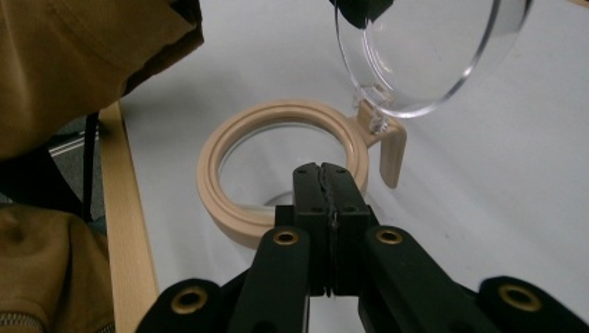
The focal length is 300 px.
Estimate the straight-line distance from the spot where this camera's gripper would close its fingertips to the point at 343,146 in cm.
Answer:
3.8

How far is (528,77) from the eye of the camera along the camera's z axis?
281mm

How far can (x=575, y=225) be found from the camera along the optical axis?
197mm

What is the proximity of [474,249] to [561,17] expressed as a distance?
310 millimetres

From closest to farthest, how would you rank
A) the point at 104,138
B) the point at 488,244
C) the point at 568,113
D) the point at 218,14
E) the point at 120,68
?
the point at 488,244, the point at 120,68, the point at 568,113, the point at 104,138, the point at 218,14

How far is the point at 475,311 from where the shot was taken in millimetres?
49

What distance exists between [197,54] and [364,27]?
0.248 metres

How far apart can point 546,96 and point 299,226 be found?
0.300m

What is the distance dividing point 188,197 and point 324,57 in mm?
207

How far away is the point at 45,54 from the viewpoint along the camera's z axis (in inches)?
8.00

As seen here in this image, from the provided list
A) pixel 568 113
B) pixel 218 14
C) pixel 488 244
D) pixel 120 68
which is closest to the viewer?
pixel 488 244

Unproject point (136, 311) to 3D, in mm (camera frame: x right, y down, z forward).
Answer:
(-107, 99, 204)

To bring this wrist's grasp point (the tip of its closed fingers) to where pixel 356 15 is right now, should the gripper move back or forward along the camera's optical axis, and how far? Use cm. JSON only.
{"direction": "forward", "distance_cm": 5.3}

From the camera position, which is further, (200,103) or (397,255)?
(200,103)

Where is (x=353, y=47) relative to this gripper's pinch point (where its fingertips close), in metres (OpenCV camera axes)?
(0.025, -0.075, 0.061)

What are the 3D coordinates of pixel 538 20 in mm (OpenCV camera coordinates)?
(270, -161, 331)

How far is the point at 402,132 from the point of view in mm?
152

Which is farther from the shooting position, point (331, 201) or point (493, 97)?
point (493, 97)

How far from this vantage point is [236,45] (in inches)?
14.21

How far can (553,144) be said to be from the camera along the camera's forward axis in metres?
0.234

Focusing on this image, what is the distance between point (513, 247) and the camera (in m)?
0.193

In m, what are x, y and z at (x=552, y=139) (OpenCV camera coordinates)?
(0.205, -0.021, 0.237)

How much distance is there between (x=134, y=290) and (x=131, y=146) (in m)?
0.131

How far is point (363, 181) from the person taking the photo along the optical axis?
11.0 centimetres

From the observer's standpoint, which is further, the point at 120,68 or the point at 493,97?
the point at 493,97

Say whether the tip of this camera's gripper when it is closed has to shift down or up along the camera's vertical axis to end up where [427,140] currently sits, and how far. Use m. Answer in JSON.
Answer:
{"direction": "up", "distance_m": 0.028}

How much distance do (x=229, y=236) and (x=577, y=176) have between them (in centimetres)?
24.8
